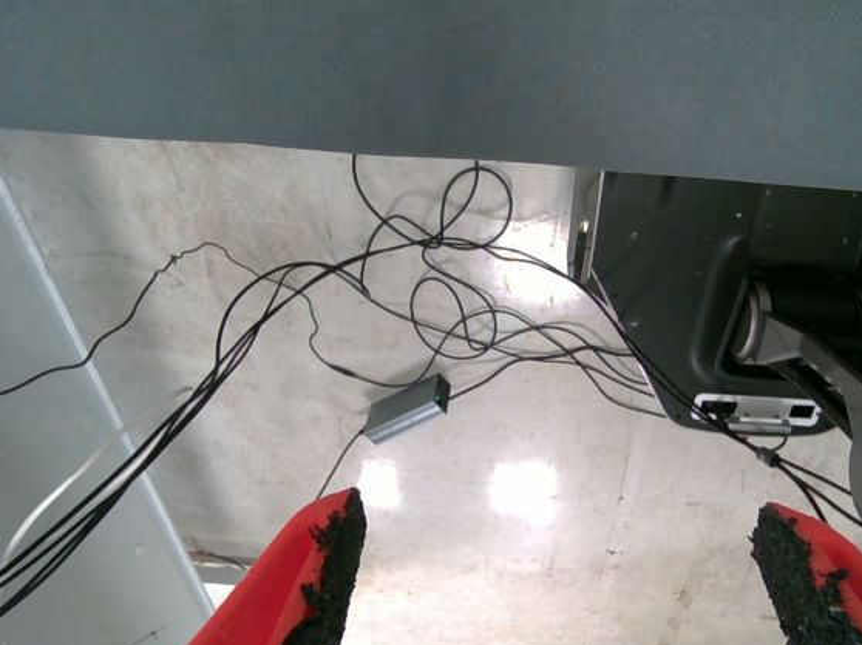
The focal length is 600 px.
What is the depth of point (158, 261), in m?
1.236
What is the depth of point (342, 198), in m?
1.134
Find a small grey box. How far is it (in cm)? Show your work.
Position in the image: (420, 401)
Edges: (365, 427), (450, 388)
Size in pixels = √((450 - 365)² + (427 - 388)²) = 94 px
True size ≈ 21.8 cm
Distance from the camera = focal length × true size / size in pixels = 600 × 21.8 / 94 = 139.1 cm
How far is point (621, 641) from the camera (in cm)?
218.1
